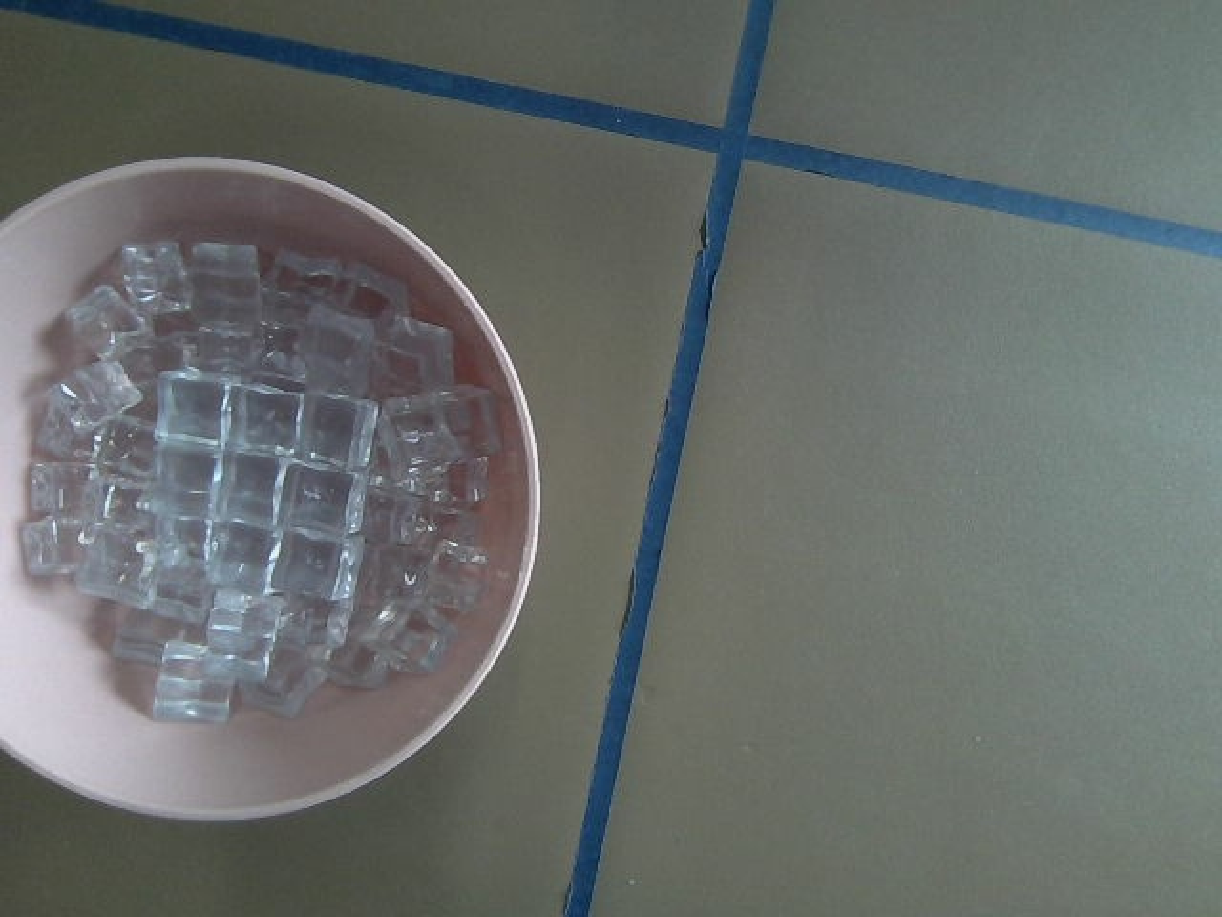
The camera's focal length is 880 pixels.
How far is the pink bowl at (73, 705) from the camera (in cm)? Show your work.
True span ≈ 19.9 cm
Edge pixels: (269, 167), (269, 814)
Apparent span = 814 − 167 = 647 px
Distance = focal length × true span ÷ apparent span = 880 × 19.9 ÷ 647 = 27.1 cm
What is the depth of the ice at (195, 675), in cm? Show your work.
True span ≈ 2.6 cm
Edge pixels: (190, 720), (199, 645)
Apparent span = √((199 − 190)² + (720 − 645)²) = 76 px
Distance = focal length × true span ÷ apparent span = 880 × 2.6 ÷ 76 = 30.1 cm
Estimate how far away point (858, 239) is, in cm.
36.1
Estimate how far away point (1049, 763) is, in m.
0.375
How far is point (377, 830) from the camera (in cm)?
37.1
